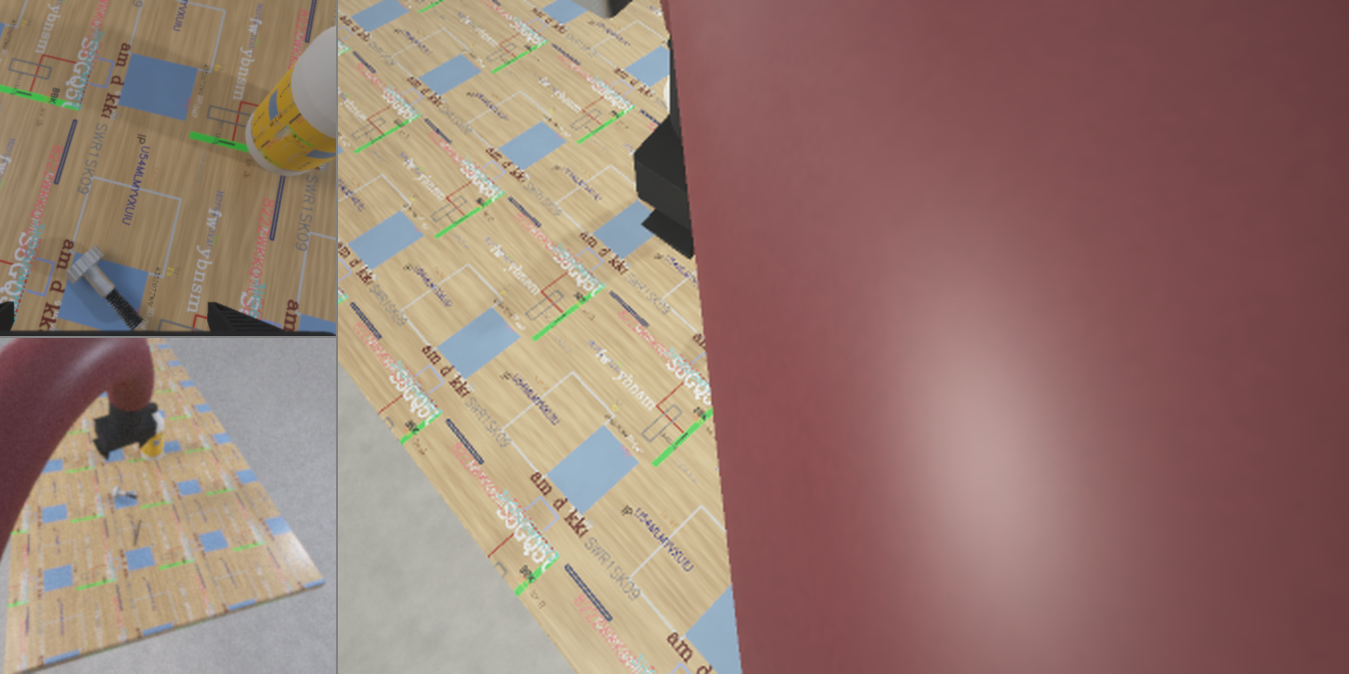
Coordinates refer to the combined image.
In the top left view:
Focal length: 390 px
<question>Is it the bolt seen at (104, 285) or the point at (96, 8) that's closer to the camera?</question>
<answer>The bolt seen at (104, 285), by the look of it.</answer>
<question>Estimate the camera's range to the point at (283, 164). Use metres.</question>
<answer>That's 0.283 metres.</answer>
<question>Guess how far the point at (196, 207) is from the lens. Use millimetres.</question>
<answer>295 millimetres.</answer>
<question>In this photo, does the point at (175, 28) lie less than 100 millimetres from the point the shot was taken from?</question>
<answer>No.</answer>
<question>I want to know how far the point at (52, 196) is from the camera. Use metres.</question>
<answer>The point at (52, 196) sits about 0.287 metres away.</answer>
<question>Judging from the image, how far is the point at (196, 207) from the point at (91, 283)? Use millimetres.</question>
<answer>I'd say 94 millimetres.</answer>
